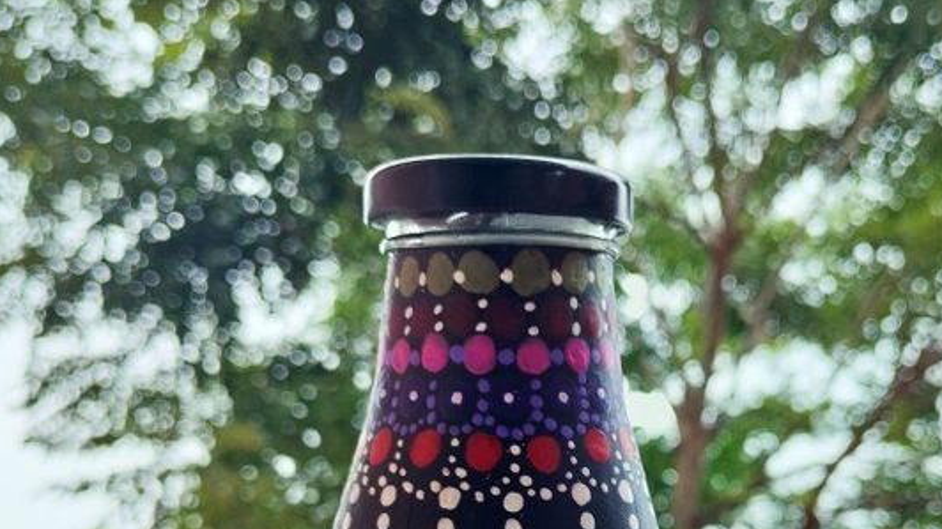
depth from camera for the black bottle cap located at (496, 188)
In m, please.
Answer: 0.351 meters.
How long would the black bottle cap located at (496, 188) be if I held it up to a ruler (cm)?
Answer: 4.3 centimeters.
